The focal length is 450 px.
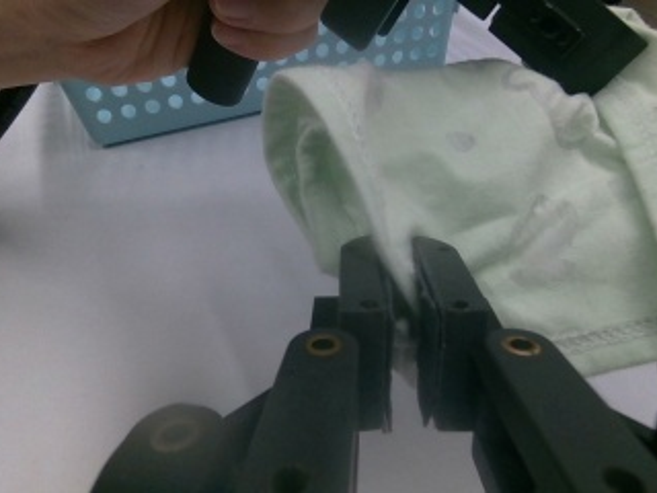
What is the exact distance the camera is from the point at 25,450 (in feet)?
0.590

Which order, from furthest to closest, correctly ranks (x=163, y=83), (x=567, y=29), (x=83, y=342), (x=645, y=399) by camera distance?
(x=163, y=83) > (x=83, y=342) > (x=645, y=399) > (x=567, y=29)

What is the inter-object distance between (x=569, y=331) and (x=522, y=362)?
3.8cm

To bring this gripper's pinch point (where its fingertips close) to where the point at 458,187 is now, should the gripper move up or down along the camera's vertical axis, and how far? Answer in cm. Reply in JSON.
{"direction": "up", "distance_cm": 2.0}

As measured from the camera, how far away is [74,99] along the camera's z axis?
277mm

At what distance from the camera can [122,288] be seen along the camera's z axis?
0.230 meters

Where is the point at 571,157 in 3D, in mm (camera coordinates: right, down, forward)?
(60, -22, 107)

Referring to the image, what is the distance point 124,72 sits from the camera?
0.168m

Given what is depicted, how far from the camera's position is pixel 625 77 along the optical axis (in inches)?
4.19

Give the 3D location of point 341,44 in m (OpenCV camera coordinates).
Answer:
(0.010, -0.139, 0.306)

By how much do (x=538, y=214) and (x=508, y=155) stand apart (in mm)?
16

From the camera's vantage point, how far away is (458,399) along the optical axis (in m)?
0.075

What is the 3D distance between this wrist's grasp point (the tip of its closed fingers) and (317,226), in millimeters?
27

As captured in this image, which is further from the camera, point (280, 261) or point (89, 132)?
point (89, 132)

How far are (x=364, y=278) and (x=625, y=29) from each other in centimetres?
8.1

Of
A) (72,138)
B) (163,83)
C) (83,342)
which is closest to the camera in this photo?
(83,342)

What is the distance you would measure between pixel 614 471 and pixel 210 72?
0.176 metres

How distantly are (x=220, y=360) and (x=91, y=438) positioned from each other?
0.184 ft

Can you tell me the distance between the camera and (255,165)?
0.291 m

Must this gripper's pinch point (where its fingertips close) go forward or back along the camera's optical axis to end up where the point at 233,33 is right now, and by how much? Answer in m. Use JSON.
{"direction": "forward", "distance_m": 0.044}

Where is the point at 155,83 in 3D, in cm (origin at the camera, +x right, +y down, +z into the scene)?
(-10.8, -10.2, 28.6)

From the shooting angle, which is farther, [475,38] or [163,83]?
[475,38]

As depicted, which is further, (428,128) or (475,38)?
(475,38)

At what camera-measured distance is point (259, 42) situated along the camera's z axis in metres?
0.157

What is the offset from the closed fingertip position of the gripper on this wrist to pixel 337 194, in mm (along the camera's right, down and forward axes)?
(-13, -21, 12)

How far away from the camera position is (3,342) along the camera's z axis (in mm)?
214
